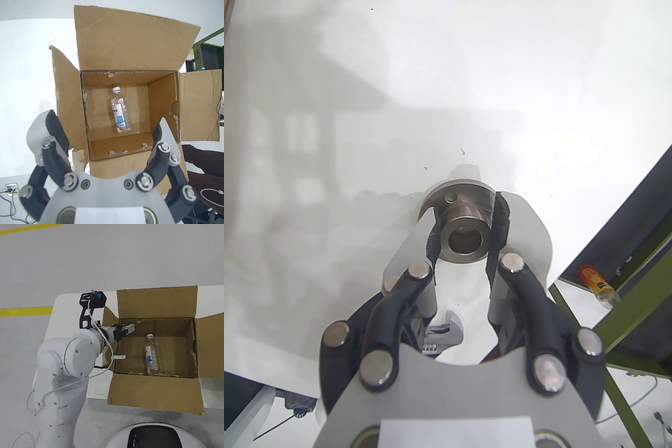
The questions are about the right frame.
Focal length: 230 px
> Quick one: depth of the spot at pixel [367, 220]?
146 mm.
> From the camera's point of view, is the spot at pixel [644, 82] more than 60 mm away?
Yes.
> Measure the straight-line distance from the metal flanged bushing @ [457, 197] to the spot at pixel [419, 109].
50 mm.
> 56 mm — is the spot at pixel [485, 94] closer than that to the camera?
No.
